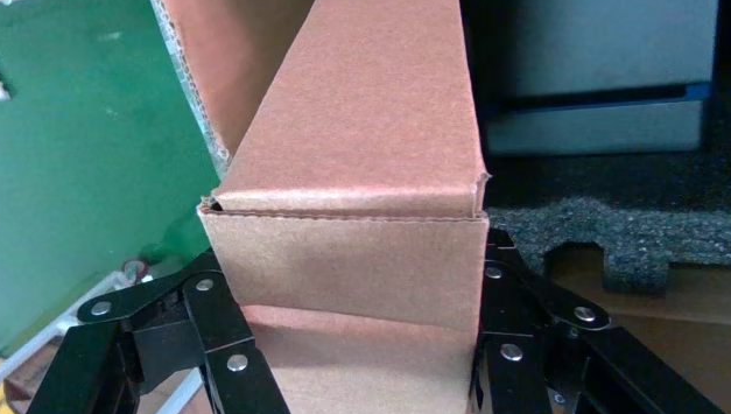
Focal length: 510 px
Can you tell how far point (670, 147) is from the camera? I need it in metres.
Around 0.425 metres.
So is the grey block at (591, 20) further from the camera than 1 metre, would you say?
Nope.
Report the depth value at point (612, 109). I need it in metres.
Around 0.434 metres.
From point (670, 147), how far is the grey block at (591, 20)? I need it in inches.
Around 4.8 inches.
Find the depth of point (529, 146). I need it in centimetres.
Around 46.7 centimetres.
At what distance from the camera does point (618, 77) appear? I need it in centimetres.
Around 43.7 centimetres.
